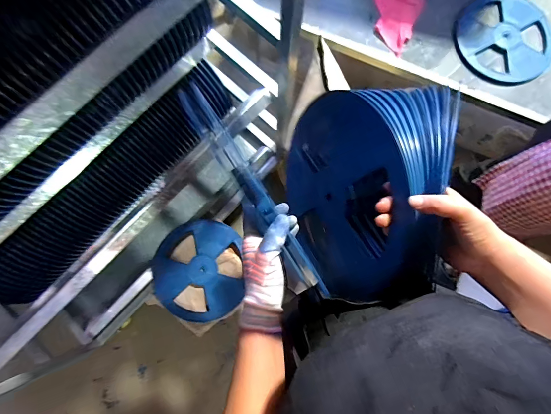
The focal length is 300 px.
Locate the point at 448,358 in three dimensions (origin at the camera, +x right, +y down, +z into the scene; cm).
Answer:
(13.3, 11.7, 23.3)

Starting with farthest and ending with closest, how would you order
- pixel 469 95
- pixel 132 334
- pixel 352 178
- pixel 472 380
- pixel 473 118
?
pixel 473 118 → pixel 132 334 → pixel 469 95 → pixel 352 178 → pixel 472 380

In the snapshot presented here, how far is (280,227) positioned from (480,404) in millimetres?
245

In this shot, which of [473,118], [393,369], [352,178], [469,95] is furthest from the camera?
[473,118]

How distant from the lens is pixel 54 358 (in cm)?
88.7

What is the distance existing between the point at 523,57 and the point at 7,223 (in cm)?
151.1

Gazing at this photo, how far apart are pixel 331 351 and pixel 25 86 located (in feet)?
2.13

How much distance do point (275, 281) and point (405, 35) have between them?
955 millimetres

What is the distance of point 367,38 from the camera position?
0.99 meters

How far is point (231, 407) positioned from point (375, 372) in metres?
0.18

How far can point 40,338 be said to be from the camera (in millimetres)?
856

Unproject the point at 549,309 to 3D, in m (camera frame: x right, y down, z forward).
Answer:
(0.274, 0.102, 0.303)

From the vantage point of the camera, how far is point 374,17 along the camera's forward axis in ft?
3.28

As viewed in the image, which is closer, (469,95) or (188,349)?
(469,95)

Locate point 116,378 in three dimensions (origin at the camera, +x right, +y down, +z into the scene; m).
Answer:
(-0.627, 0.674, 1.191)

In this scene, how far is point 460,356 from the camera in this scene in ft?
0.76

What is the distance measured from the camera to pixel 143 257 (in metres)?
1.13

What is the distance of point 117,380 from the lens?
1189 mm

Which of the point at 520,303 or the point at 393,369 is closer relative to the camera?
the point at 393,369

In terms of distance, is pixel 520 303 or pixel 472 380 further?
pixel 520 303

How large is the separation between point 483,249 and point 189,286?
2.776ft

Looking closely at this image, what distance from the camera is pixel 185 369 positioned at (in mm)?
1233

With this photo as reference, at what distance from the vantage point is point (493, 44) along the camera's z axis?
94.7cm
